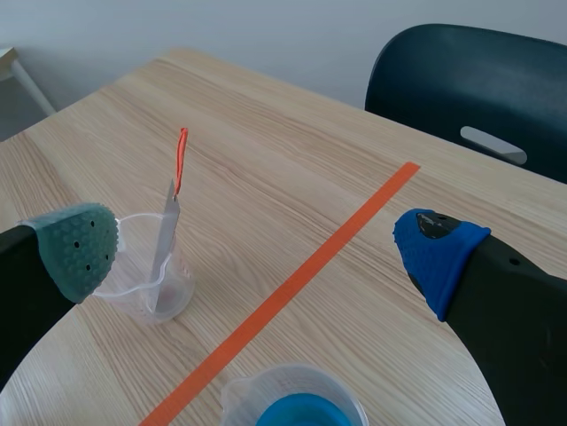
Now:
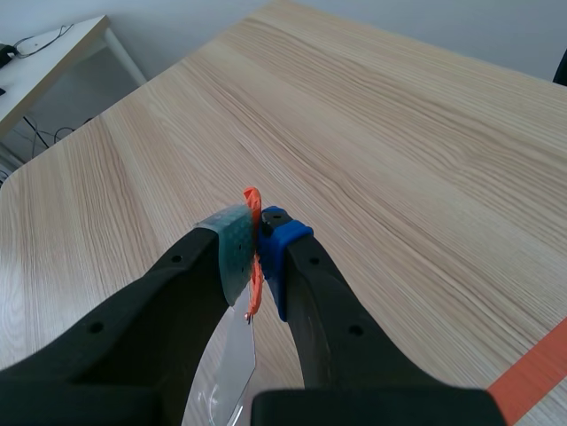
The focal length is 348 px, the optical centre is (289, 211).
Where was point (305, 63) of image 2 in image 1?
[204, 94]
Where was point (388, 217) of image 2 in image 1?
[259, 183]
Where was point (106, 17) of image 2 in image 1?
[14, 50]
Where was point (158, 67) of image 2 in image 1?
[67, 98]
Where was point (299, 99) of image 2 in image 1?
[200, 118]
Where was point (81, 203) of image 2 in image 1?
[15, 198]
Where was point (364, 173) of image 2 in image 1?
[245, 160]
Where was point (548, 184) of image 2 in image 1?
[347, 158]
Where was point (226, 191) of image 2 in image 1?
[147, 178]
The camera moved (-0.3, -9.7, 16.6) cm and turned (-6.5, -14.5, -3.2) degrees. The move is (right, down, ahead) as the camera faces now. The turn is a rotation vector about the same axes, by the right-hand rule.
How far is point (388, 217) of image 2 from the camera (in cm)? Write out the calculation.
In image 1: (259, 183)
Lens distortion: small
With the camera's turn undone = (259, 183) rotated by (6.5, 14.5, 3.2) degrees = (351, 143)
Disparity in y = 143 - 217 = -74 px
Pixels from centre = 143 - 211 = -68 px
Depth = (focal length * move down - pixels from centre * move ahead) / disparity = (348 * (-9.7) - (-68) * 16.6) / (-74) = (-3375.6 - (-1128.8)) / (-74) = -2246.8 / (-74) = 30.4 cm
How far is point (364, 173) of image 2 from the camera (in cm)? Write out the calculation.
In image 1: (245, 160)
Lens distortion: small
With the camera's turn undone = (245, 160) rotated by (6.5, 14.5, 3.2) degrees = (338, 119)
Disparity in y = 119 - 173 = -54 px
Pixels from centre = 119 - 211 = -92 px
Depth = (focal length * move down - pixels from centre * move ahead) / disparity = (348 * (-9.7) - (-92) * 16.6) / (-54) = (-3375.6 - (-1527.2)) / (-54) = -1848.4 / (-54) = 34.2 cm
